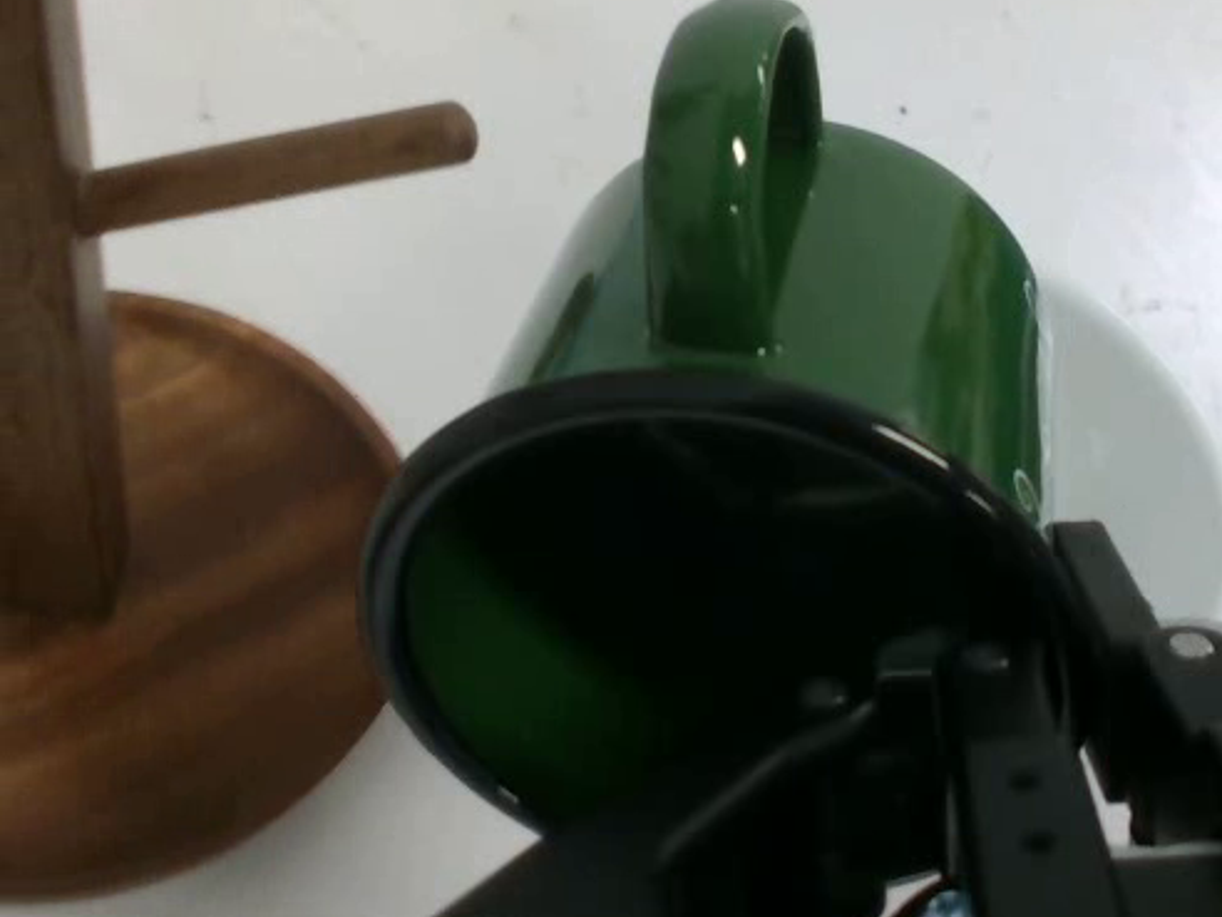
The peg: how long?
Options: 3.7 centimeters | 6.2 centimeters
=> 6.2 centimeters
